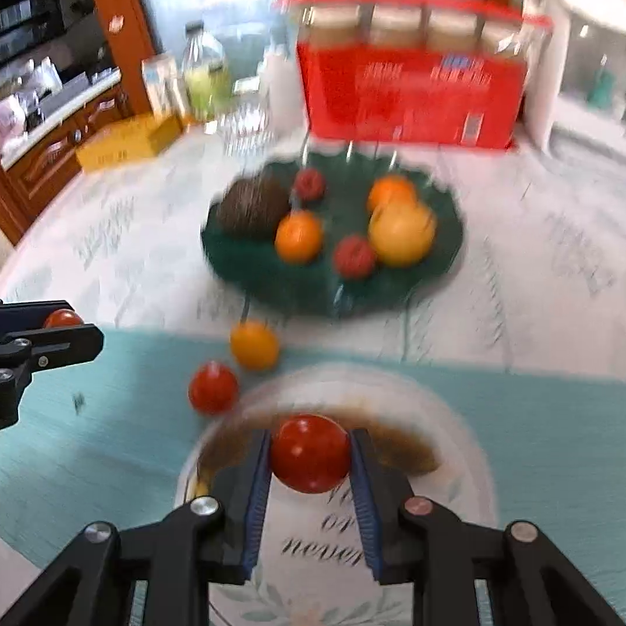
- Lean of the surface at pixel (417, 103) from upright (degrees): 7
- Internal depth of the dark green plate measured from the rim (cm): 1.8
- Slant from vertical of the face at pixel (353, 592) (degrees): 90
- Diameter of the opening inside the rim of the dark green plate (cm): 21.4
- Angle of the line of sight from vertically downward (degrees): 37
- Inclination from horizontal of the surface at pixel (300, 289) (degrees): 20
